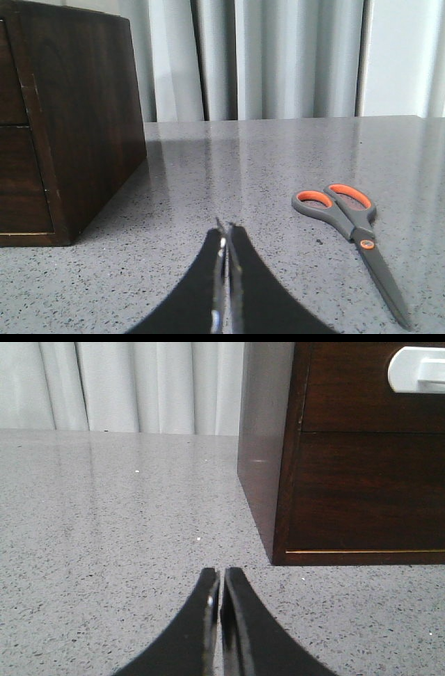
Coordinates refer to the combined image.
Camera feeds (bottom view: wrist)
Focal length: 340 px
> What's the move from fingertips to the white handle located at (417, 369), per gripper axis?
right by 13.3 cm; up by 6.9 cm; forward by 14.8 cm
